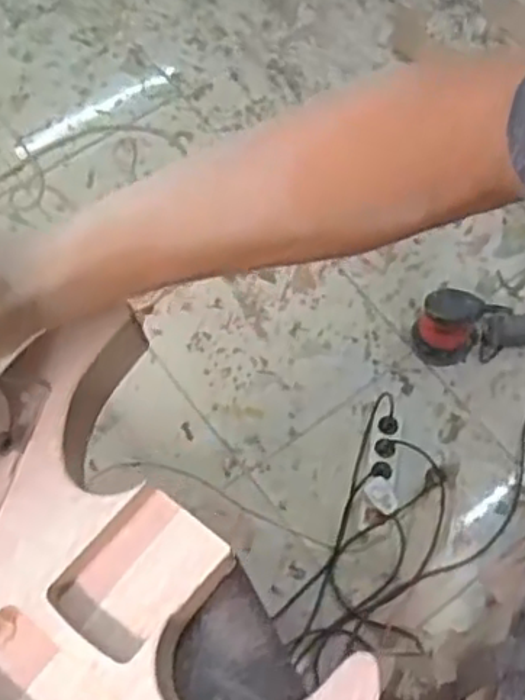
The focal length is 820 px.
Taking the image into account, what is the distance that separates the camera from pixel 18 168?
1743 mm

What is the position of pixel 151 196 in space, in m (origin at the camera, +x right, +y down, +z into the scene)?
(-0.048, -0.068, 0.376)

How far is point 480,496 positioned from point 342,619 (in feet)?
1.080

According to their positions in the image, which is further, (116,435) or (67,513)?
(116,435)

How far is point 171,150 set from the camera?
1800 millimetres

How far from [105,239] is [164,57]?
1661mm

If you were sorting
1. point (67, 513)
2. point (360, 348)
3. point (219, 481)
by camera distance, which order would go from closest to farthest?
point (67, 513) < point (219, 481) < point (360, 348)

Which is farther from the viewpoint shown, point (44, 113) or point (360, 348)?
point (44, 113)

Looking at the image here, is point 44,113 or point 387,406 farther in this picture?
point 44,113

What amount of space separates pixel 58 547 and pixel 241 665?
11.3 cm

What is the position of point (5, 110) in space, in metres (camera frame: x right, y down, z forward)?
(-0.541, -0.507, 1.840)

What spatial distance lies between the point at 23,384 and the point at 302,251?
0.164 metres

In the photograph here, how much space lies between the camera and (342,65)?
1916 mm

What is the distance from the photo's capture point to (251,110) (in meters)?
1.801

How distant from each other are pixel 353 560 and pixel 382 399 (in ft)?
0.980

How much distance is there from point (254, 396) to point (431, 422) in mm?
342

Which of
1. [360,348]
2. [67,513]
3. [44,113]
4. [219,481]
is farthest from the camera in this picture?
[44,113]

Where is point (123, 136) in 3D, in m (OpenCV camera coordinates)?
(-0.279, -0.437, 1.755)

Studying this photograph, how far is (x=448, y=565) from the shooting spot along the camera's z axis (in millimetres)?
1385

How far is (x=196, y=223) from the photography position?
15.09 inches

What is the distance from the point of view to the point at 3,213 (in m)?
1.700

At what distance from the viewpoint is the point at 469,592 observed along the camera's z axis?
54.11 inches

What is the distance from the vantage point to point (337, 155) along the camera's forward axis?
383 millimetres
